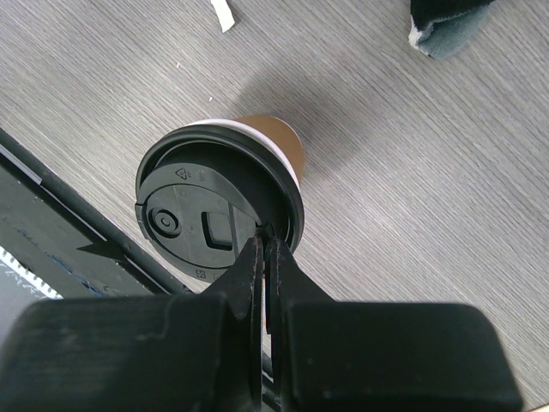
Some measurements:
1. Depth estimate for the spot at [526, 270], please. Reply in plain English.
It's roughly 25.8 cm from the lens.
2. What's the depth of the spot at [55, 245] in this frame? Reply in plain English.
I'd say 37.1 cm.
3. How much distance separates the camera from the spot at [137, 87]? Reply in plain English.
27.0 cm from the camera.
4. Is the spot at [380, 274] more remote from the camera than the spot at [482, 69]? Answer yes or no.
Yes.
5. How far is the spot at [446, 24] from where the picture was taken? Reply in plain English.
Around 19.1 cm.
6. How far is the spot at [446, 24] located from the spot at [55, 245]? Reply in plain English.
Around 41.6 cm, point to point.
